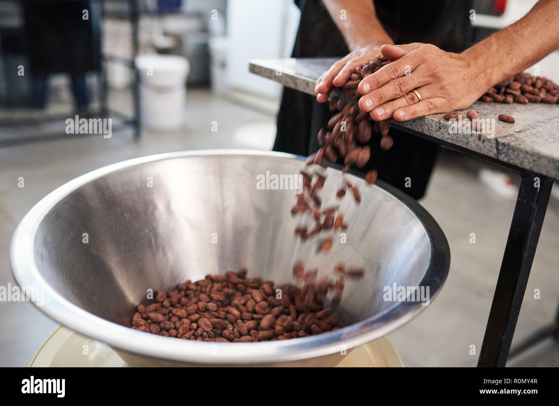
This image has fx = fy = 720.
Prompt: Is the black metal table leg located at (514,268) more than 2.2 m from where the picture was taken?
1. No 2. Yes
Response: 1.

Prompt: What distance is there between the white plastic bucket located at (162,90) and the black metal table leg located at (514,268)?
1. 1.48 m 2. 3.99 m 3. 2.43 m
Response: 3.

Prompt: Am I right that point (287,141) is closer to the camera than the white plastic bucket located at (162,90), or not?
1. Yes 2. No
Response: 1.

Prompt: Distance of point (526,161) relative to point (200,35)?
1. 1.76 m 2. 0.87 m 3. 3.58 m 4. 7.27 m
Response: 3.

